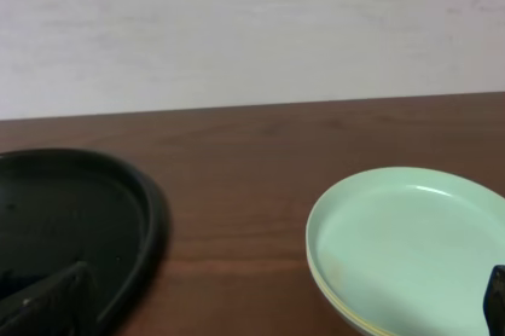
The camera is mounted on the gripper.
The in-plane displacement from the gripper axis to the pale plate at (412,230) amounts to 109 mm right and 132 mm down.
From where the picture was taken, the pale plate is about 344 mm away.
